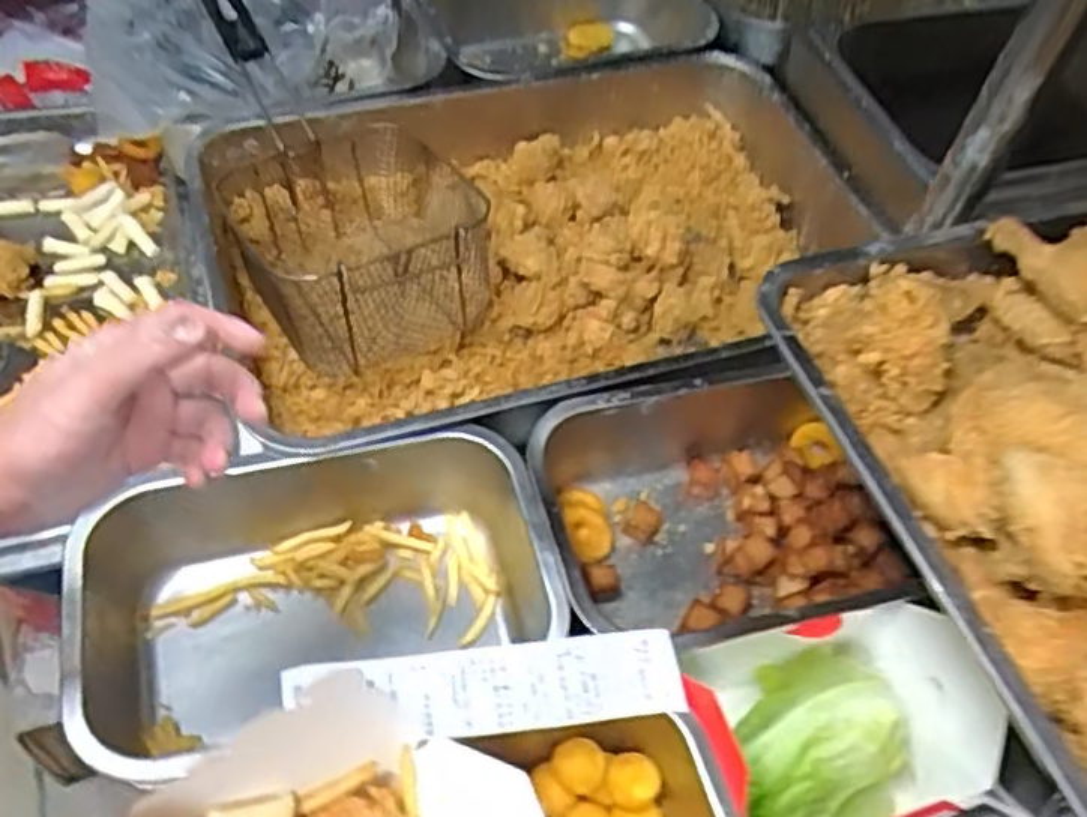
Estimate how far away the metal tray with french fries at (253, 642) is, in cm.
67.5
